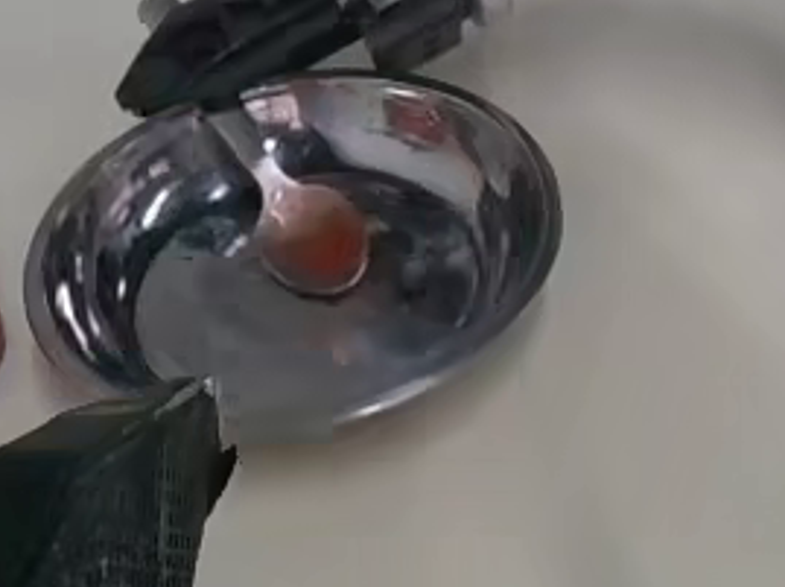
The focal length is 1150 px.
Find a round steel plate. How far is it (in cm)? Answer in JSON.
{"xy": [447, 173], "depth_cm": 32.9}
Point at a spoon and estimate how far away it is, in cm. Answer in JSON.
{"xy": [304, 223], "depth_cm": 32.0}
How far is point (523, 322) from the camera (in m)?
0.30
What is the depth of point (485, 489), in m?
0.27
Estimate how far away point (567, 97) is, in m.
0.38
